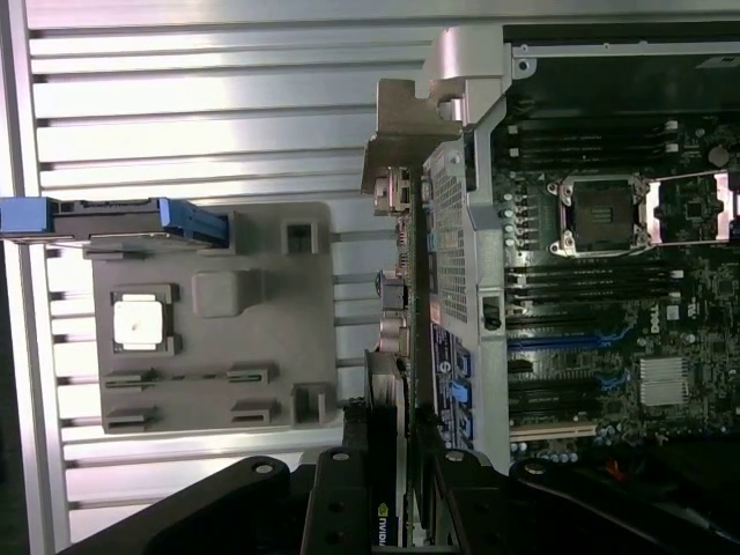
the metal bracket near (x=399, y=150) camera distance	13.4 cm
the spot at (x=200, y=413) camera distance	42.0 cm
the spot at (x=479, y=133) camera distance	28.0 cm
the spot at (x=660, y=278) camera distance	42.5 cm
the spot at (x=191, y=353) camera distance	42.1 cm
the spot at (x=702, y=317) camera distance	43.0 cm
